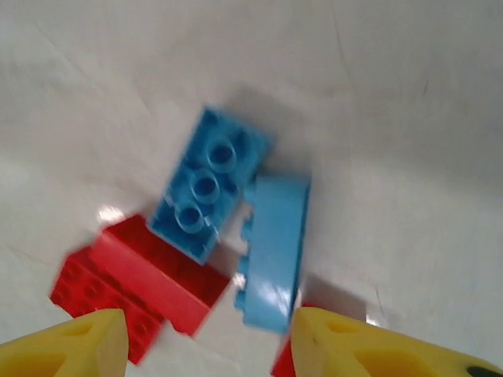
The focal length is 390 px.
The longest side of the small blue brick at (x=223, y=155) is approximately 2.5 in.
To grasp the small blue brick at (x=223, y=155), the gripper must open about 1.2 in.
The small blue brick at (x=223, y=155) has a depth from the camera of 6.7 in.
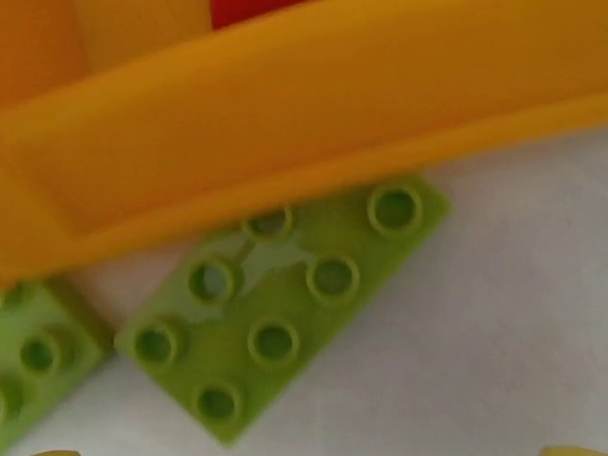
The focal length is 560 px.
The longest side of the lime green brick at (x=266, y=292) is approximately 2.1 in.
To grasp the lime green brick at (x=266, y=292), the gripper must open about 1.1 in.
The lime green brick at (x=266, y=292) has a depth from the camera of 4.2 in.
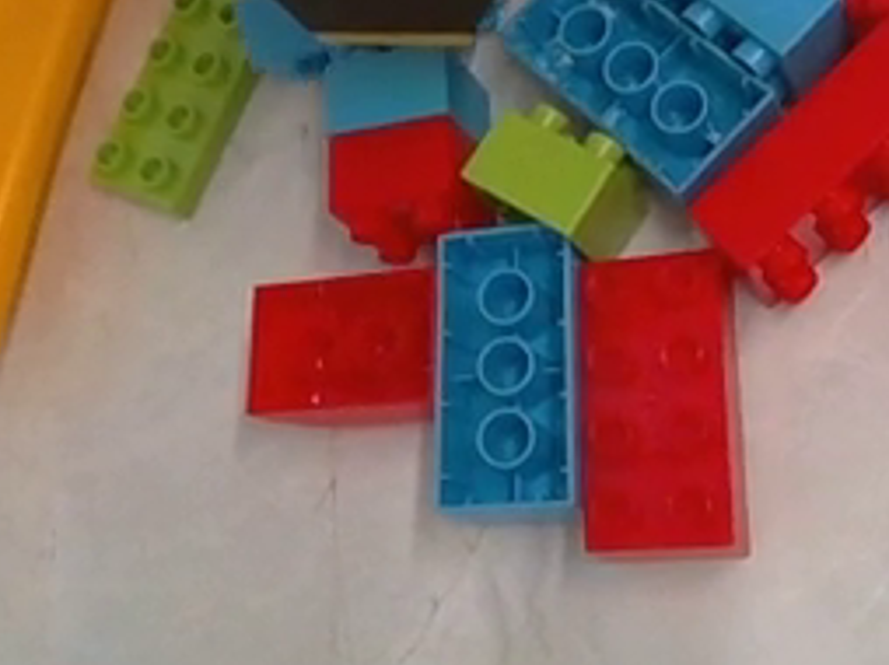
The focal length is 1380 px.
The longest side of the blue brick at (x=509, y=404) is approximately 2.5 in.
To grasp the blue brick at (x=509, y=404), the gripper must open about 1.2 in.
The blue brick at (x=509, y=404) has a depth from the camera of 11.9 in.
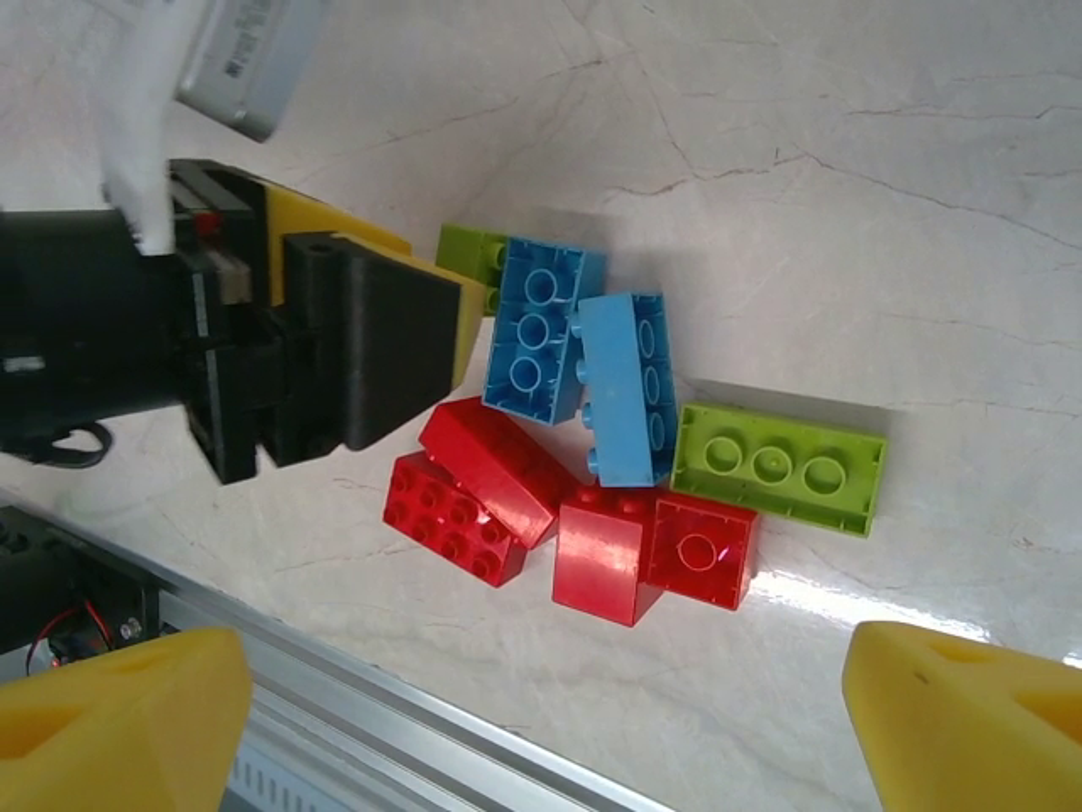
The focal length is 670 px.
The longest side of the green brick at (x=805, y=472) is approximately 2.5 in.
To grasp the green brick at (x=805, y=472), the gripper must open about 1.2 in.
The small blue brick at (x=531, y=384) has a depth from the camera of 9.6 in.
